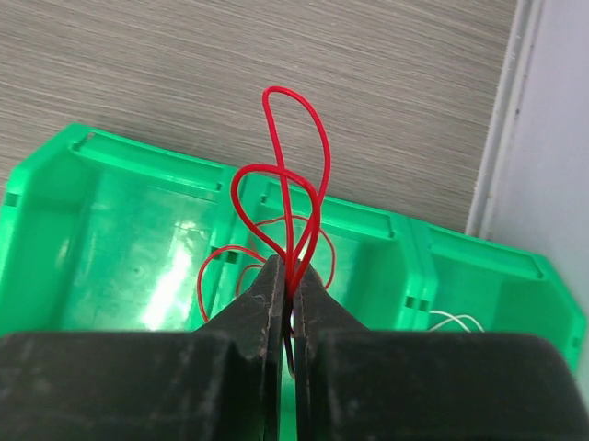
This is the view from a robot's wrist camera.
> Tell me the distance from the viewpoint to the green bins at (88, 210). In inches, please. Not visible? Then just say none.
11.4 inches
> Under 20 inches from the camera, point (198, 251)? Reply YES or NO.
YES
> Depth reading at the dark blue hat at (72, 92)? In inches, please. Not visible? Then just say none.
none
